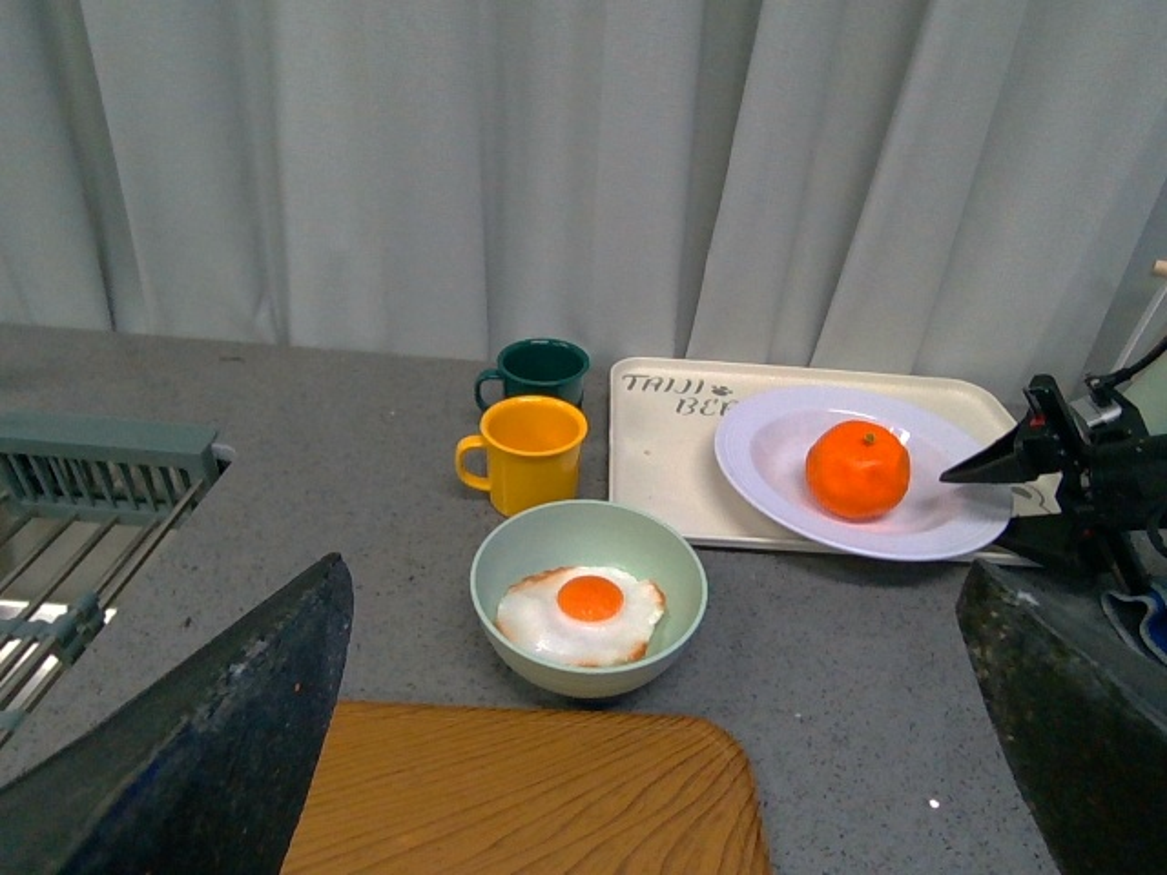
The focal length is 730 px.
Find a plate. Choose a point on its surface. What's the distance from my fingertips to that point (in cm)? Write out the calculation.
Where the fingertips would meet: pixel (655, 580), depth ≈ 10.2 cm
Plate: pixel (941, 520), depth ≈ 55.3 cm
Forward = object depth - fingertip depth = 55.3 - 10.2 = 45.1 cm
Right of the fingertips ≈ 26.4 cm
Down from the fingertips ≈ 3.7 cm
Straight-line distance = √(forward² + right² + down²) = √(45.1² + 26.4² + 3.7²) = 52.4 cm
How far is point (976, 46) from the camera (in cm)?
55.3
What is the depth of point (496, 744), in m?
0.37
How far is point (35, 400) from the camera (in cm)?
65.5
